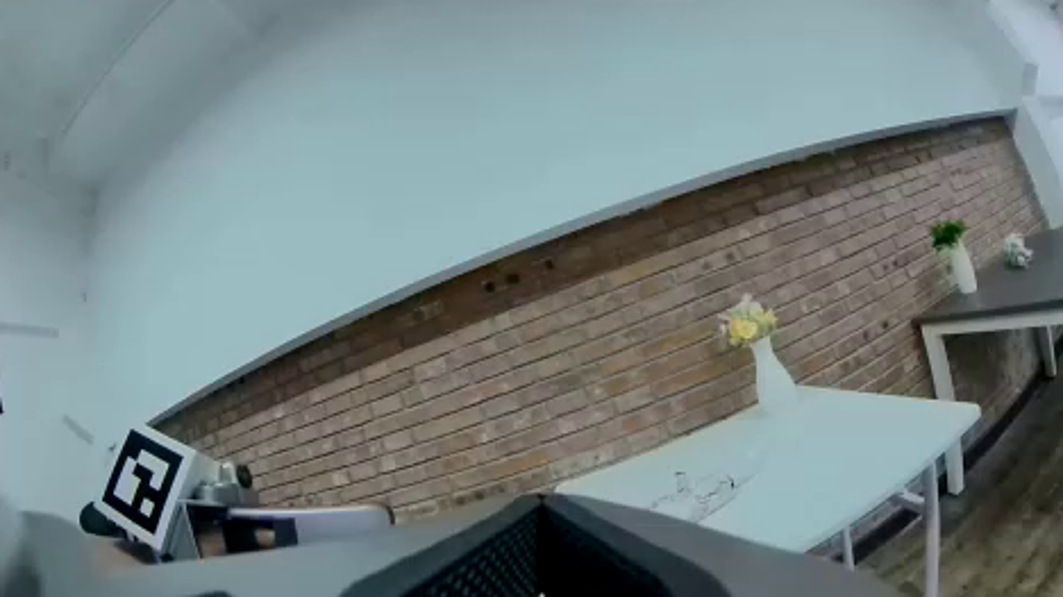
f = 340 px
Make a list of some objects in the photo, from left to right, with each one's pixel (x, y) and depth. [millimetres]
yellow flower bouquet: [748, 321]; 757 mm
white vase: [775, 387]; 763 mm

